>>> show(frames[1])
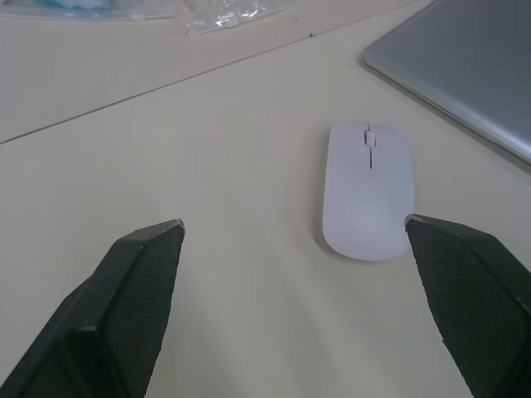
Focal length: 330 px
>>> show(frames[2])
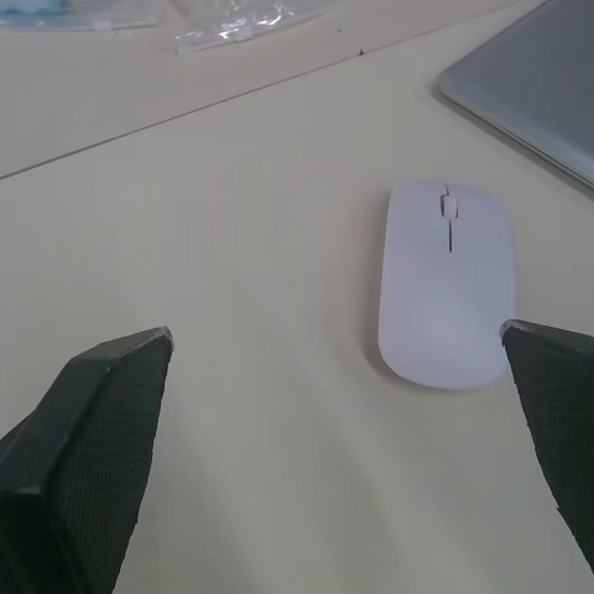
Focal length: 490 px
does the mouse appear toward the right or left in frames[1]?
Right

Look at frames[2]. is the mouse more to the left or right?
Right

